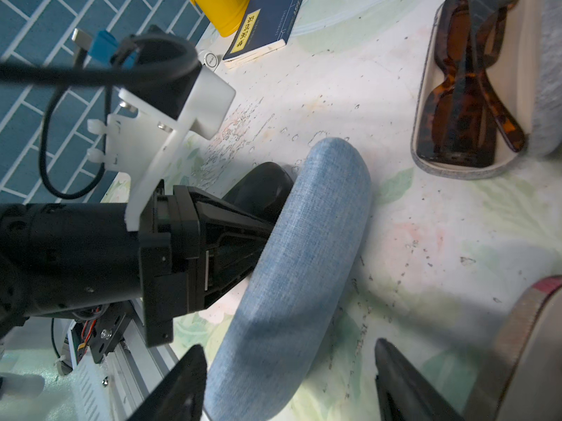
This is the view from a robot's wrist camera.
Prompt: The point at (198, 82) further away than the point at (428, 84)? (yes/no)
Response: no

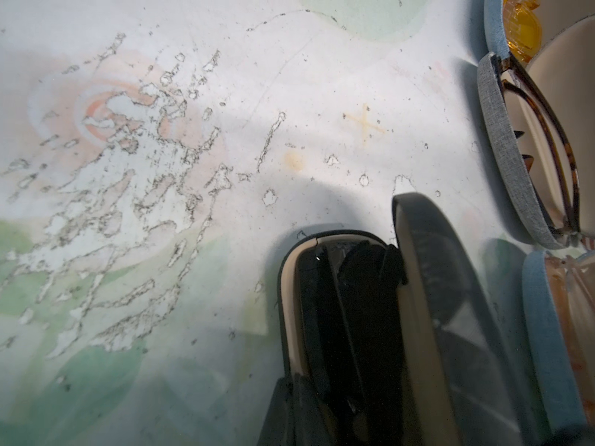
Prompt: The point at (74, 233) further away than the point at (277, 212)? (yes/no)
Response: no

